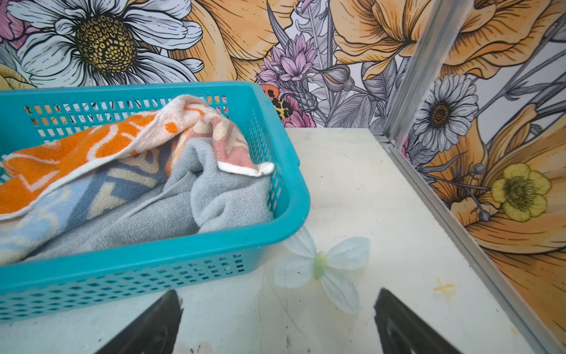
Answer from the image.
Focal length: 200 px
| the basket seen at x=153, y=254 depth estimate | 102 millimeters. |
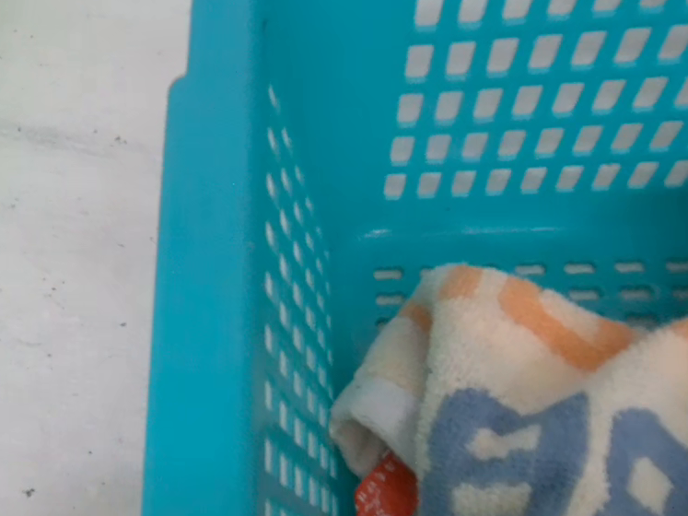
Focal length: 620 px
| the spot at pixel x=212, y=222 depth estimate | 106 millimeters. |
